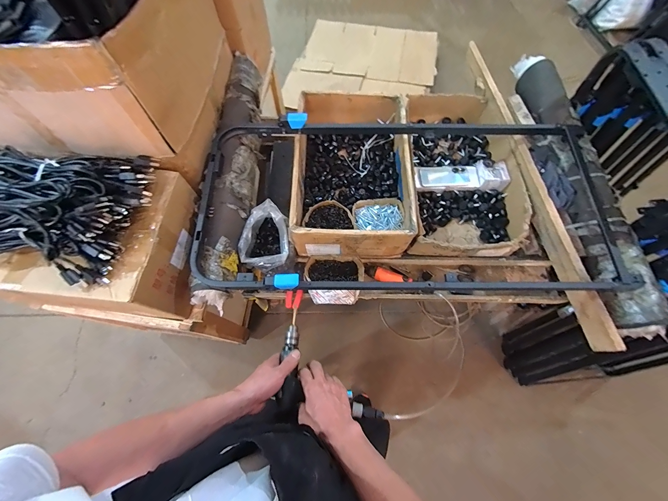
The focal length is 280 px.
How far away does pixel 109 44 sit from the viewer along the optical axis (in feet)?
1.629

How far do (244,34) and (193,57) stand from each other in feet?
1.371

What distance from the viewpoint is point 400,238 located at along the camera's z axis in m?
0.780

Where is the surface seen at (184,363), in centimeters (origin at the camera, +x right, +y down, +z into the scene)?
(-75.2, 57.2, 141.7)

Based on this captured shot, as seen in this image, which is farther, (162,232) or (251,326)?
(251,326)

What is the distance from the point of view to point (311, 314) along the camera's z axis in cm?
151.8

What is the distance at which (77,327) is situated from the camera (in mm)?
1476

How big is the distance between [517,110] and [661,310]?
734mm

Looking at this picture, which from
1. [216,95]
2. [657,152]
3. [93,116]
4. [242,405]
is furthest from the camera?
[657,152]

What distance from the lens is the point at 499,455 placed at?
1367 mm

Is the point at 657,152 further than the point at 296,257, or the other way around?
the point at 657,152

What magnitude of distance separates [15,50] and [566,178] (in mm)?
1283

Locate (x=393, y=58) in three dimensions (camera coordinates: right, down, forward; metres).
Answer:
(0.438, -1.408, 2.058)

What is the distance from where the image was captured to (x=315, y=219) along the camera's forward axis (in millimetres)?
893

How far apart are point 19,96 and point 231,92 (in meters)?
0.513

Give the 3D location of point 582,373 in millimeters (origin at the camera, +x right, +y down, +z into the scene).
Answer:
(1240, 611, 1401)

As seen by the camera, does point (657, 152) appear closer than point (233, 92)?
No

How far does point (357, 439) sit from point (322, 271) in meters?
0.491

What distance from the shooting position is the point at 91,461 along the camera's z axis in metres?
0.378

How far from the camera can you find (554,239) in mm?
797

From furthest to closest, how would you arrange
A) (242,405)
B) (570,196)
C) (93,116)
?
(570,196) > (93,116) > (242,405)

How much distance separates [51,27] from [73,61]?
63mm

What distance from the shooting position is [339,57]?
208.7 centimetres
